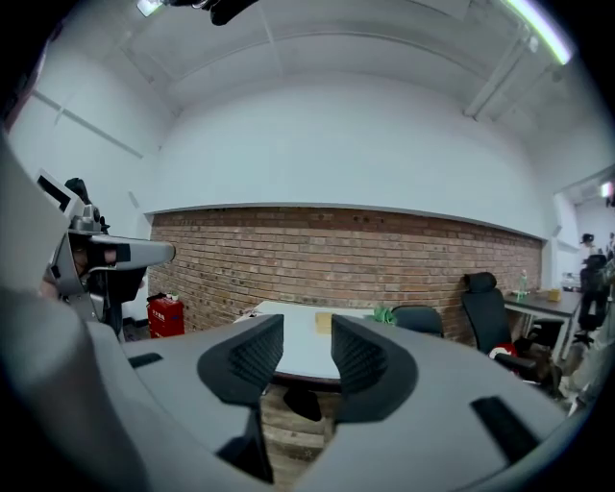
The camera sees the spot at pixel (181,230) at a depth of 1172 millimeters.
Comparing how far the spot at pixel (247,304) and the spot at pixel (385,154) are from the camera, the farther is the spot at pixel (247,304).
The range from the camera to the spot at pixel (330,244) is 969 millimeters.
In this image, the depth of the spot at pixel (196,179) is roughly 1020 millimeters.
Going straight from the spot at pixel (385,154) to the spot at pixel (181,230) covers 1892 millimeters.
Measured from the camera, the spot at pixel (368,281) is 910 millimeters away.
